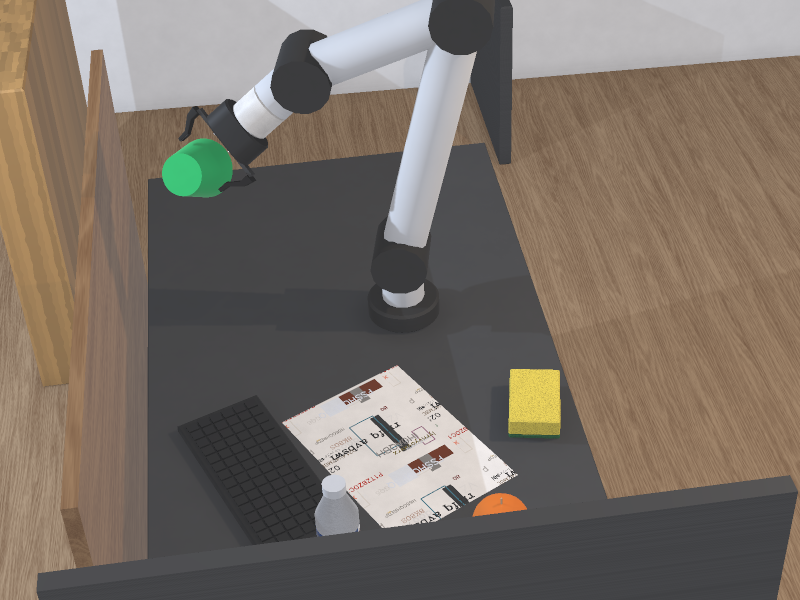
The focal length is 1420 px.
Input: what depth is pixel (138, 452) at
A: 230 cm
B: 763 cm
C: 419 cm
Output: A
Input: Work out how far the keyboard at (256, 471) is from the camera's viewpoint.
A: 363 cm
B: 111 cm
C: 201 cm
D: 658 cm
Output: C
Input: ok so pixel (226, 195) and the cup at (198, 169), which one is further away from the camera in this shot
A: pixel (226, 195)
B: the cup at (198, 169)
Output: A
Input: is pixel (198, 450) nearer to camera compared to pixel (197, 130)
A: No
B: Yes
Output: B
Input: depth from camera for the sponge at (534, 403)
A: 385 cm
B: 111 cm
C: 60 cm
D: 207 cm
Output: D
Input: Check whether the distance from the camera to pixel (123, 545) exceeds 300 cm.
A: Yes
B: No
Output: B
Input: Determine whether pixel (424, 475) is positioned at a distance of less than 500 cm from the camera.
A: Yes
B: No
Output: A
